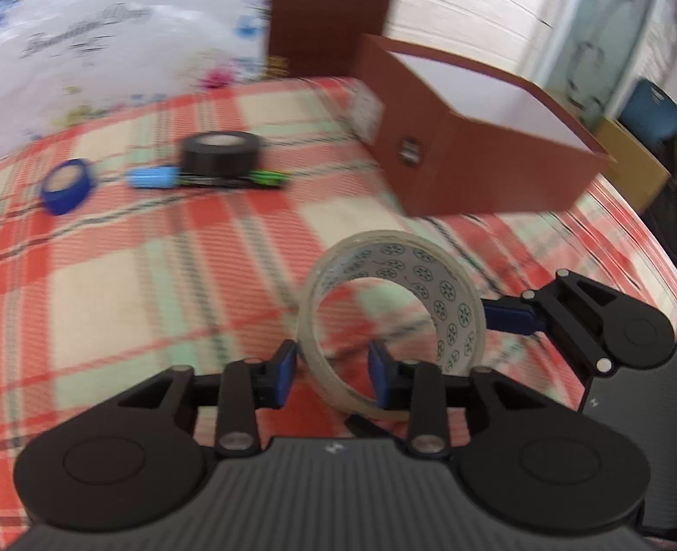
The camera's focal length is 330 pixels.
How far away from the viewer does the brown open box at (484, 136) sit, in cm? 19.9 cm.
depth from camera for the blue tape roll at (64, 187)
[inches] 7.5 in.
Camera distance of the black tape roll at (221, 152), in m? 0.220 m.
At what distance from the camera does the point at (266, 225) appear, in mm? 226 mm.
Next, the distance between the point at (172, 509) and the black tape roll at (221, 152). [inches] 9.1 in.
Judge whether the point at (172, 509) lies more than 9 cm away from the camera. No.
